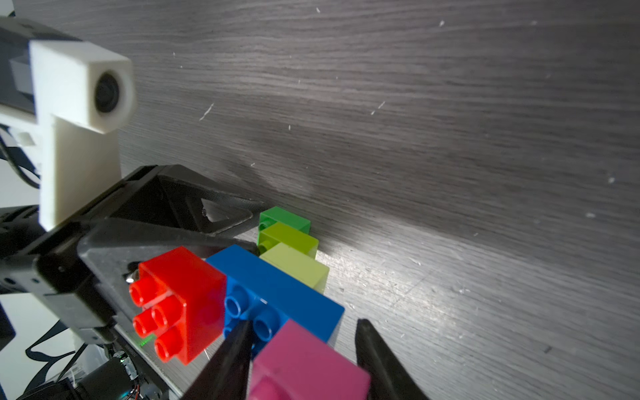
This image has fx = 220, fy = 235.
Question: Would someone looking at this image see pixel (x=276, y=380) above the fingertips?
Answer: no

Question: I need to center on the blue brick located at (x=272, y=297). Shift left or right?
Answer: left

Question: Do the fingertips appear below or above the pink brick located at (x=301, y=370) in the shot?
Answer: above

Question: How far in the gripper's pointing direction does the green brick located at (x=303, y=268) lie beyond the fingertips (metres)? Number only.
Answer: 0.024

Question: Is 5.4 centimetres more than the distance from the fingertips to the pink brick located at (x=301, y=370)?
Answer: yes

